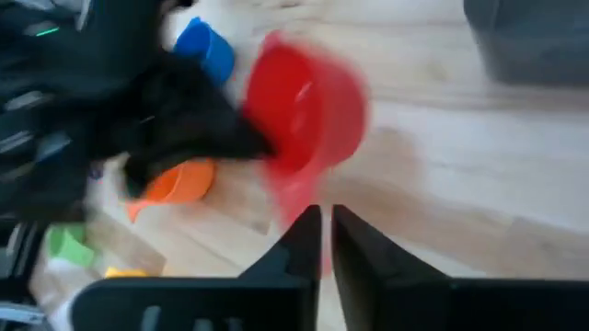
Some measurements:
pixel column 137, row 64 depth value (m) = 0.156
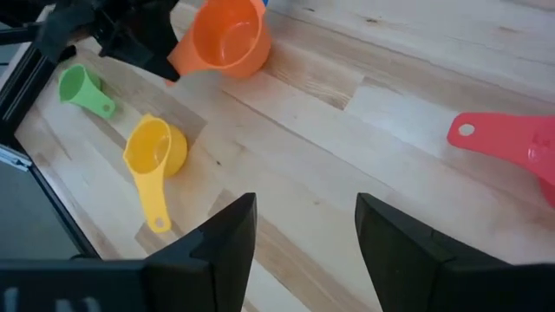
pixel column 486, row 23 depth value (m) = 0.253
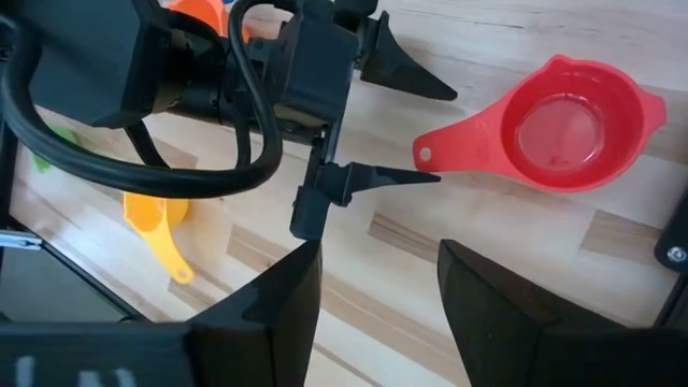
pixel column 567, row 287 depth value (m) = 0.247
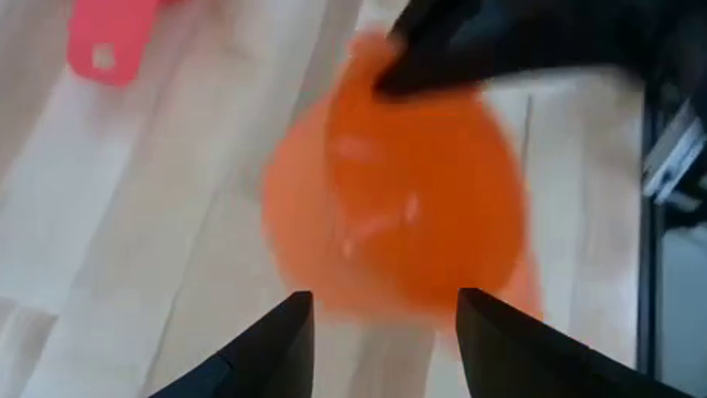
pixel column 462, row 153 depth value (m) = 0.161
